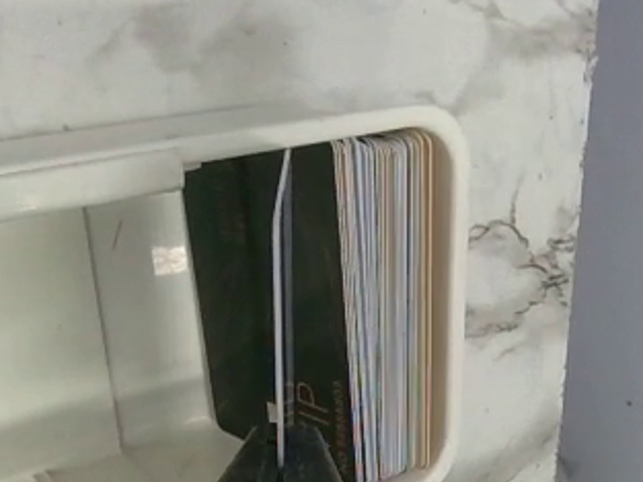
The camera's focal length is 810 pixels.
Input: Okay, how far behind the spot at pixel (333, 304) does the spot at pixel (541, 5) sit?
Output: It's 94 mm farther away.
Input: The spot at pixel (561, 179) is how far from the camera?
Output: 293 mm from the camera.
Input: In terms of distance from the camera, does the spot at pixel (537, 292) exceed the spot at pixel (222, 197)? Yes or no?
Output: Yes
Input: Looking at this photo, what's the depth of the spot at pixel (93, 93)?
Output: Maybe 193 mm.
